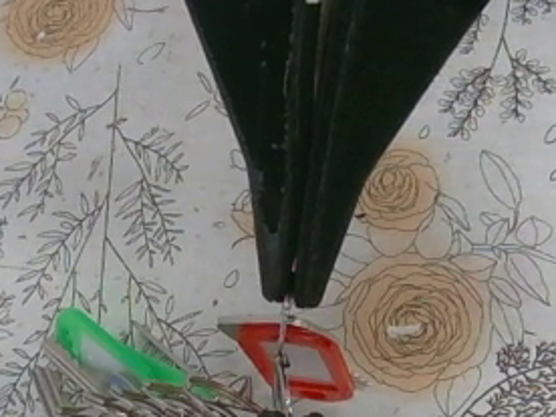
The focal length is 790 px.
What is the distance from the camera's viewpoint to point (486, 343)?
20.3cm

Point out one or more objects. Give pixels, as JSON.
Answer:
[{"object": "red tag", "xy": [307, 363]}]

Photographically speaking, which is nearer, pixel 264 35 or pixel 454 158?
pixel 264 35

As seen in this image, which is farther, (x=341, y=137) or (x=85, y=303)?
(x=85, y=303)

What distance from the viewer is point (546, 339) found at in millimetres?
200

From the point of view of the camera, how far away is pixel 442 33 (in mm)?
99

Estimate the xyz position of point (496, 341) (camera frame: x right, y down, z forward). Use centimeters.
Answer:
(5.8, 3.5, 20.3)

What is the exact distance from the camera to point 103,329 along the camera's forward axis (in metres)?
0.21

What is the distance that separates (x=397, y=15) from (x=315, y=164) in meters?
0.03

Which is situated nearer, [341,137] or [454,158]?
[341,137]

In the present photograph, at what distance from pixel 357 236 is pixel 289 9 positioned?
0.435ft

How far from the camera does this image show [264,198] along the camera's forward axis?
12.7 cm

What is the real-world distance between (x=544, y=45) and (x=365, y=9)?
162 millimetres

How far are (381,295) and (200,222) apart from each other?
0.06 metres

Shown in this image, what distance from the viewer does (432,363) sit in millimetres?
204

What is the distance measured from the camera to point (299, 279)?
0.14 meters

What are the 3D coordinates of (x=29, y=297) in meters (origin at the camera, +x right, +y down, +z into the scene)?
(-0.076, 0.027, 0.241)

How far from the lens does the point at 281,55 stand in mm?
105
